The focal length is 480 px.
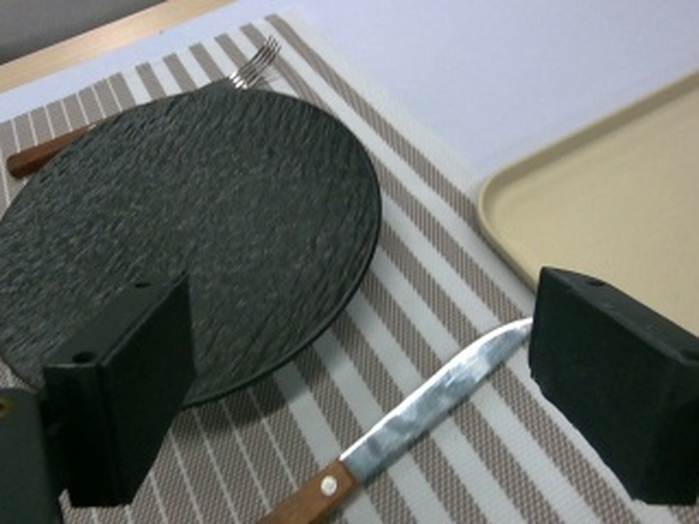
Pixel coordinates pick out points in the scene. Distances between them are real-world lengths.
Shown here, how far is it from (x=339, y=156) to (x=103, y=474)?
222mm

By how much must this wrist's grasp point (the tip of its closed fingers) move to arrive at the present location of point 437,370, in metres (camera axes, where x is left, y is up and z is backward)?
(-0.035, -0.040, -0.098)

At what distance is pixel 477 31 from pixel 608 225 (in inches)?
7.58

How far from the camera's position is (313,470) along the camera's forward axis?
0.627 feet

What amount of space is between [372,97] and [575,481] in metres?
0.25

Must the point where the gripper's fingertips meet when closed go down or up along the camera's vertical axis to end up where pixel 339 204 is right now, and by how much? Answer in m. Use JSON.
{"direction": "up", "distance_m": 0.038}

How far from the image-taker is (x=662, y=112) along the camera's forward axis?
0.29 meters

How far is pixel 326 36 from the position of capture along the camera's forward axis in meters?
0.37

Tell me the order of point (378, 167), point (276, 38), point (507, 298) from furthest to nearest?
point (276, 38)
point (378, 167)
point (507, 298)

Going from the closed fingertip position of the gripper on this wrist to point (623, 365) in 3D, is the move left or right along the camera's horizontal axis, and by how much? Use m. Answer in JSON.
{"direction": "right", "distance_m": 0.039}

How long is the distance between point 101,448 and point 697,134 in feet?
1.07

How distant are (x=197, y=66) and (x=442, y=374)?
299mm

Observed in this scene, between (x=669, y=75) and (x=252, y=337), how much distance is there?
307 mm

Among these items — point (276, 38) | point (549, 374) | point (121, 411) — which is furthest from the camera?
point (276, 38)

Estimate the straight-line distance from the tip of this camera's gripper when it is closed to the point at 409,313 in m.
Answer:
0.12

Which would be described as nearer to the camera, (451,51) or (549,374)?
(549,374)

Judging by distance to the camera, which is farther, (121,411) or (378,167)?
(378,167)

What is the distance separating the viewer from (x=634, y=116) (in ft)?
0.93

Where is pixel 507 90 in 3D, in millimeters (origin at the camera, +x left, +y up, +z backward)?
(-103, 112, -315)

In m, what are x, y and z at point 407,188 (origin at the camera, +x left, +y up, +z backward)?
(-0.033, 0.042, -0.273)

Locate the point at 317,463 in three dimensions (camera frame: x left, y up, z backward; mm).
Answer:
(13, -83, -193)

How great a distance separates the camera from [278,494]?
0.19 metres

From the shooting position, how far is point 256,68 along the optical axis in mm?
353

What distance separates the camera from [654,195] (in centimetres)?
25.3

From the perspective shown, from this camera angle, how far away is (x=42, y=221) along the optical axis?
25.6cm

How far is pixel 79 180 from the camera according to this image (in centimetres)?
27.3

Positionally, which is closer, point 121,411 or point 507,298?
point 121,411
